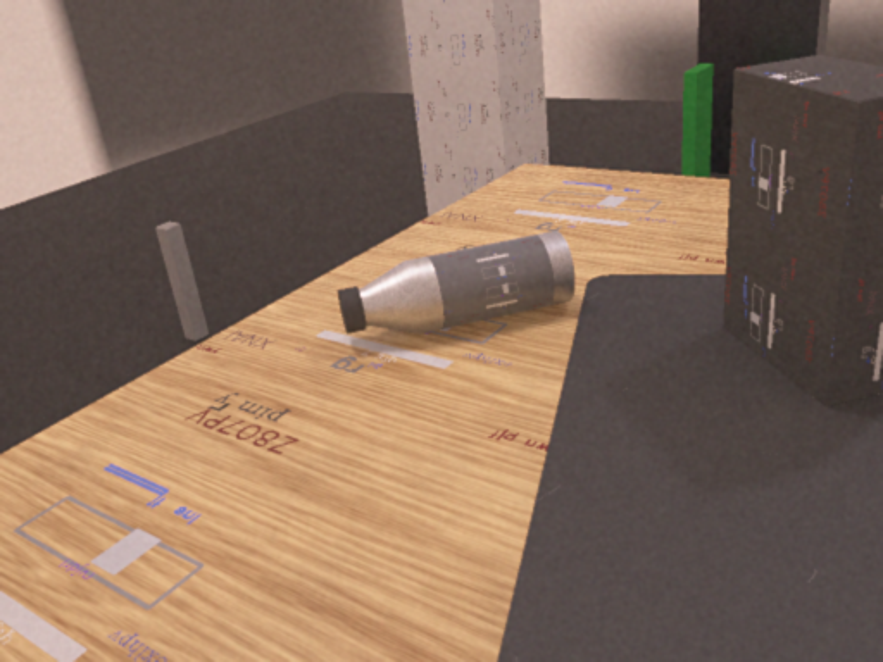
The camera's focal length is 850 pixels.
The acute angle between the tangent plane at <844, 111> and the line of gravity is 0°.
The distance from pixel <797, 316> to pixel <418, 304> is 22.5 centimetres.
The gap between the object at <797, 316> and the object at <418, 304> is 9.7 centimetres.
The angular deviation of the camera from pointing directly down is 64°.
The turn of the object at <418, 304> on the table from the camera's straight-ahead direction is 78°.
